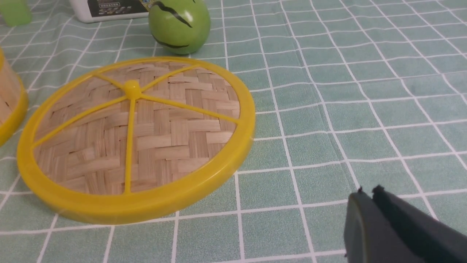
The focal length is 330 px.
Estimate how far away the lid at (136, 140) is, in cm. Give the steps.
Real size ≈ 21.3 cm
Edges: (17, 160), (255, 121)
Size in the image = √((255 − 17)² + (160 − 121)²) = 241 px
Distance = focal length × real size / size in the image = 330 × 21.3 / 241 = 29.2 cm
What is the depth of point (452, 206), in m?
0.253
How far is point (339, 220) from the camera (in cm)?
25.0
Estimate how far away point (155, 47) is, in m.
0.466
